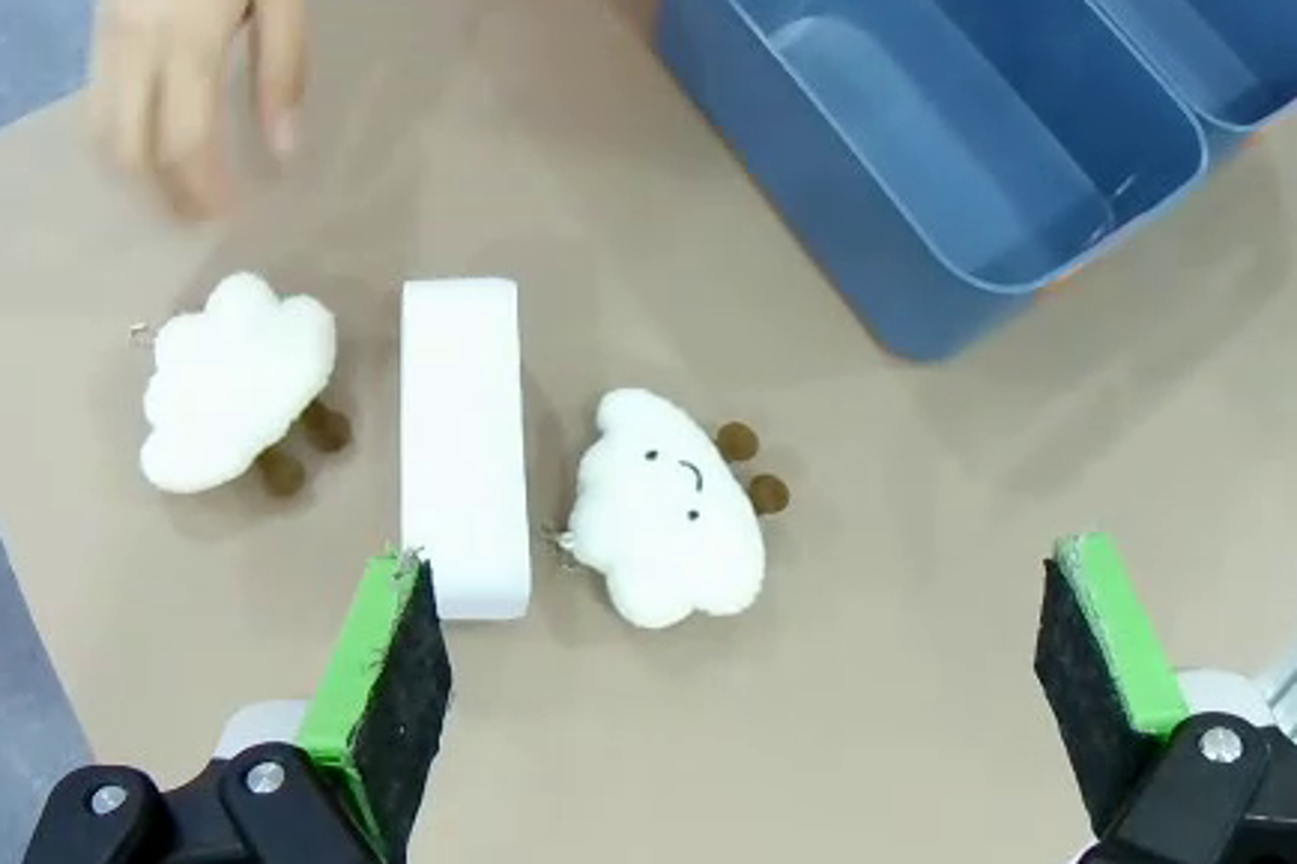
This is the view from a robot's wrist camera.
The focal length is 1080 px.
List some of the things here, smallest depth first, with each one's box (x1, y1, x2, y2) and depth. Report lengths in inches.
- white rectangular block: [400, 278, 532, 622], 15.4 in
- white cloud plush toy: [140, 272, 338, 493], 17.0 in
- white cloud plush toy: [559, 389, 765, 628], 17.1 in

